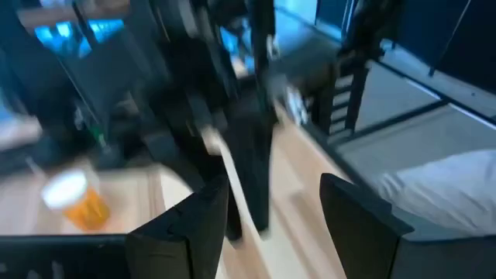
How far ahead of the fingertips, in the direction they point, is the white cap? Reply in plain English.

The forward offset of the white cap from the gripper's fingertips along the gripper's pointing direction is 15.3 cm.

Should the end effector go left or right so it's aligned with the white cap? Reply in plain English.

Relative to the gripper, the white cap is on the left.

